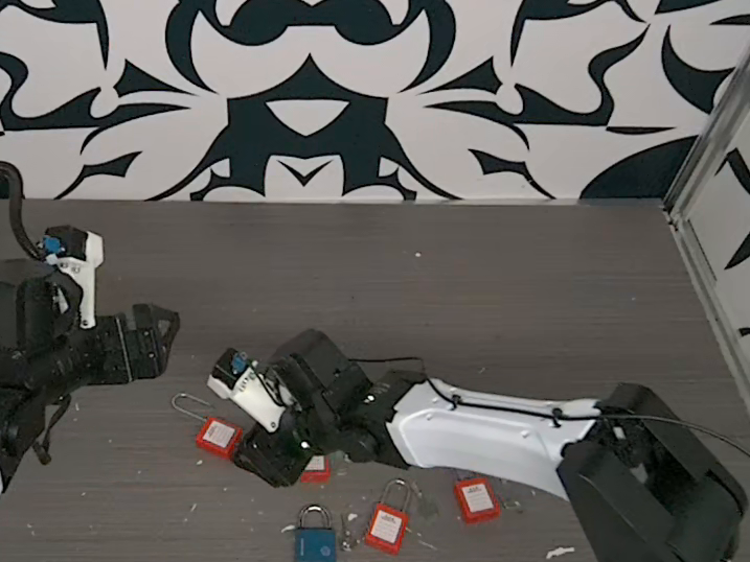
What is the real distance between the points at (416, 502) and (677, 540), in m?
0.44
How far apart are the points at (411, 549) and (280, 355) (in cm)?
31.1
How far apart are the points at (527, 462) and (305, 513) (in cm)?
39.7
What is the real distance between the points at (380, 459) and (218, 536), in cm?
28.0
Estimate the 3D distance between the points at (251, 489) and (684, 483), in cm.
52.3
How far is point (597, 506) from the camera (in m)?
0.50
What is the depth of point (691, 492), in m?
0.53
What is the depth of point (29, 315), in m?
0.61
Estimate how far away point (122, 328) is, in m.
0.70
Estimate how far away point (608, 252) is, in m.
1.20
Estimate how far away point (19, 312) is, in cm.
59.8
